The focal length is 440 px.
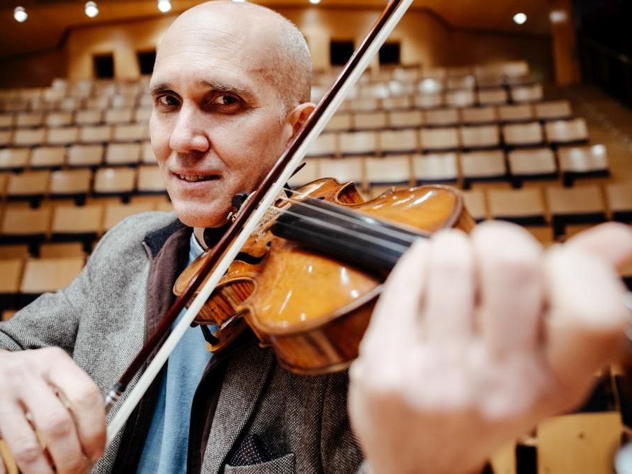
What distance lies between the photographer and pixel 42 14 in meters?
6.44

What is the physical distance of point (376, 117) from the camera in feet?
14.2

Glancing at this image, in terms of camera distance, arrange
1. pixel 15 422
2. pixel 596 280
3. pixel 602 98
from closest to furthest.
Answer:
pixel 596 280, pixel 15 422, pixel 602 98

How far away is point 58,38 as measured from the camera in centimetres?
710

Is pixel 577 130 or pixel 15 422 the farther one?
pixel 577 130

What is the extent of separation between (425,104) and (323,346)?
4.65 meters

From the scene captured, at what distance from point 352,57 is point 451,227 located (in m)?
0.30

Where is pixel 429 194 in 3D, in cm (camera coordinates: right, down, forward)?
(12, -4, 47)

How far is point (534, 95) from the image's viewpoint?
4685mm

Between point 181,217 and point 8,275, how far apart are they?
2175 millimetres

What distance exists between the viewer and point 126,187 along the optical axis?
3326 mm

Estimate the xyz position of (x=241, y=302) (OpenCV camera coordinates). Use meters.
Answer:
(-0.09, 0.08, 0.51)

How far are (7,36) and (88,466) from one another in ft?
28.1

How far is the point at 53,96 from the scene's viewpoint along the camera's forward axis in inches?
224

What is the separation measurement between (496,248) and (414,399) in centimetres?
9

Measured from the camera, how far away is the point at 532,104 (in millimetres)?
4322

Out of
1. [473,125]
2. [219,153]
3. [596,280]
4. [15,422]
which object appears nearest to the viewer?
[596,280]

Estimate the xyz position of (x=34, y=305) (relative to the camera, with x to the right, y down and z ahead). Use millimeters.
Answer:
(-468, 114, 720)

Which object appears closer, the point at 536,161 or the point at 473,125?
the point at 536,161

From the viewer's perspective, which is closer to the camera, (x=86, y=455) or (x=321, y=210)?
(x=86, y=455)

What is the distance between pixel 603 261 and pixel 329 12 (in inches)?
277

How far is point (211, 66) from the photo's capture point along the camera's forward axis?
0.59 meters

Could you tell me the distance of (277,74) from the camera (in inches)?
25.4
